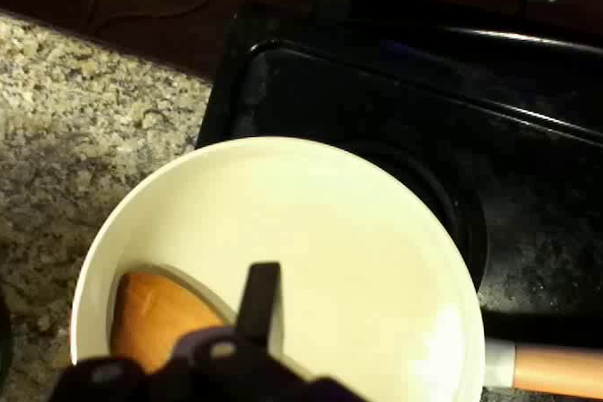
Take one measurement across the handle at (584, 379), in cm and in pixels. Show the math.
Actual size ≈ 3.1 cm
Endpoints: (582, 397), (588, 349)
Size in the image = √((588 − 582)² + (397 − 349)²) = 48 px
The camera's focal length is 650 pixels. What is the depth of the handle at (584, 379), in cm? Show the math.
Distance = focal length × actual size / size in the image = 650 × 3.1 / 48 = 42.0 cm
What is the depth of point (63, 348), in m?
0.588
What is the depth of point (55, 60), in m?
0.576
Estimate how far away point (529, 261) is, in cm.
48.0
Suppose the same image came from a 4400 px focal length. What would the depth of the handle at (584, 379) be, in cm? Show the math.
Distance = focal length × actual size / size in the image = 4400 × 3.1 / 48 = 284.2 cm
